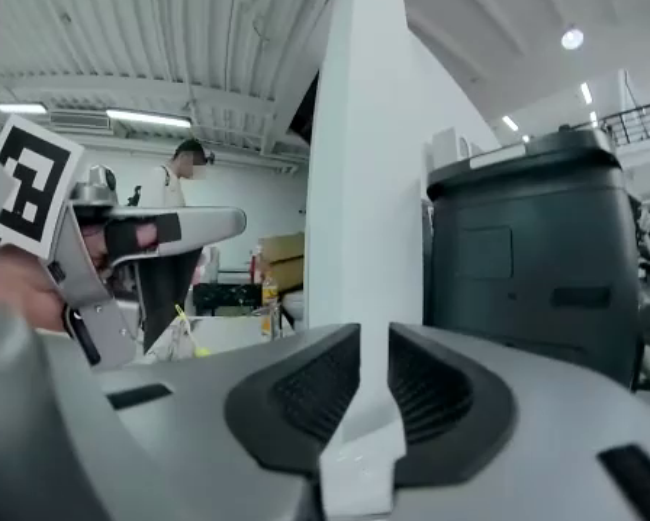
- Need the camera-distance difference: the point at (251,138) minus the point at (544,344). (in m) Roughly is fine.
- The gap is 3.0 m.
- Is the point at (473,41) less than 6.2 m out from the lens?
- Yes.
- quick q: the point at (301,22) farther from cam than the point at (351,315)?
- Yes.
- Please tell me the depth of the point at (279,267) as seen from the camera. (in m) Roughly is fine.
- 1.7 m.
